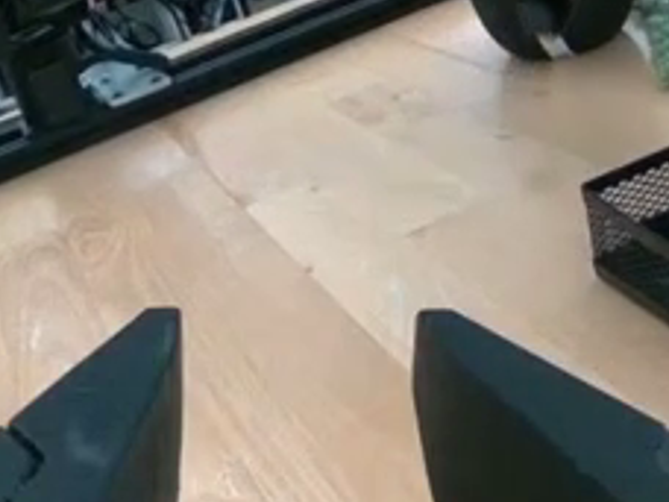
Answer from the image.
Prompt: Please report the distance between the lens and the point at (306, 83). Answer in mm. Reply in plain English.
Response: The camera is separated from the point at (306, 83) by 697mm.

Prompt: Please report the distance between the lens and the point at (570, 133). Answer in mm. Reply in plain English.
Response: The camera is separated from the point at (570, 133) by 517mm.

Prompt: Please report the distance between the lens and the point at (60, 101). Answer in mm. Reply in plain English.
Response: The camera is separated from the point at (60, 101) by 689mm.

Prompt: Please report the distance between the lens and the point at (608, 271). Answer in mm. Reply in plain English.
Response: The camera is separated from the point at (608, 271) by 385mm.

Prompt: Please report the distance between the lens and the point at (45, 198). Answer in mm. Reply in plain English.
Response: The camera is separated from the point at (45, 198) by 628mm.

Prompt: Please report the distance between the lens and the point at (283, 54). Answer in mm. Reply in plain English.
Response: The camera is separated from the point at (283, 54) by 749mm.

